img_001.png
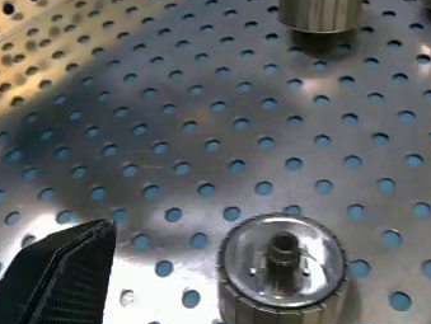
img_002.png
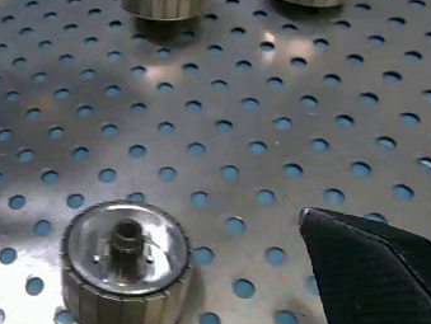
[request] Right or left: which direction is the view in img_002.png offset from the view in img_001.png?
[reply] right
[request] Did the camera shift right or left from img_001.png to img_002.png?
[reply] right
